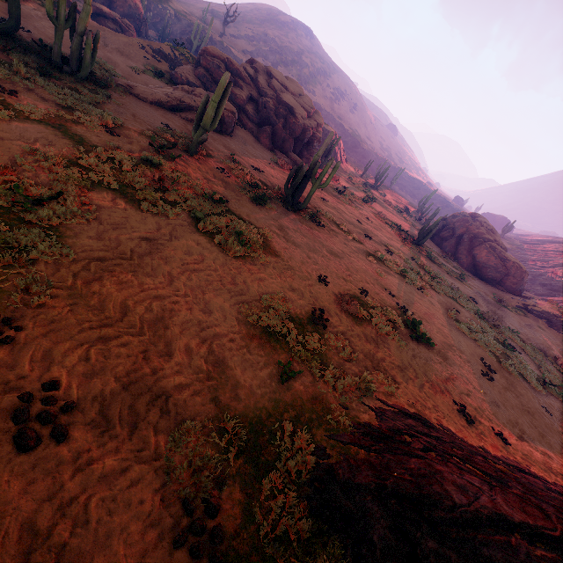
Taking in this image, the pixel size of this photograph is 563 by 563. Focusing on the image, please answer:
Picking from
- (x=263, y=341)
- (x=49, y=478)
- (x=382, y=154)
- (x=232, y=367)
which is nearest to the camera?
(x=49, y=478)

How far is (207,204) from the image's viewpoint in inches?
374

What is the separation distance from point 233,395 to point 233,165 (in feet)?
41.1

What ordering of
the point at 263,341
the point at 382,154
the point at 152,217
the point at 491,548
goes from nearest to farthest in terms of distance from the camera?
the point at 491,548 → the point at 263,341 → the point at 152,217 → the point at 382,154

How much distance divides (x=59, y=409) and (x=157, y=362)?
1.36 meters

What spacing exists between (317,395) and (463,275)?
77.0ft

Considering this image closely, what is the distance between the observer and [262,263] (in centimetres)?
882

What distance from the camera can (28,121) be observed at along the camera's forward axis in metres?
7.66

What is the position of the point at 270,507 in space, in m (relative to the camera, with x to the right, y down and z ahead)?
(-0.15, 3.11, 3.88)

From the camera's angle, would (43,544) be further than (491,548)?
No

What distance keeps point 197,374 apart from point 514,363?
16.6 metres

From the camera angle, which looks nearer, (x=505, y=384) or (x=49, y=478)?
(x=49, y=478)

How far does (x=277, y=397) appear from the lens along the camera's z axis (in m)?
5.34

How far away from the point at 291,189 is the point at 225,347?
34.0 ft

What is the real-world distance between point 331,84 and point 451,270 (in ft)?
217

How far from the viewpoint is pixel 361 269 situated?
13133mm

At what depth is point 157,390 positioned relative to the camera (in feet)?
14.1

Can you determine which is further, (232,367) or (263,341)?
(263,341)

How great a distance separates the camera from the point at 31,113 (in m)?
8.05

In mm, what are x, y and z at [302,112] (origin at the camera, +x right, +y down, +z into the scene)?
(1748, -14315, 23797)

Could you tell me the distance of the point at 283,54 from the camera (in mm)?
64875

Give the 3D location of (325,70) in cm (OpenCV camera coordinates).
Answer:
(1094, -5295, 7075)

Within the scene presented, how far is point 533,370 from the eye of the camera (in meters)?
15.2
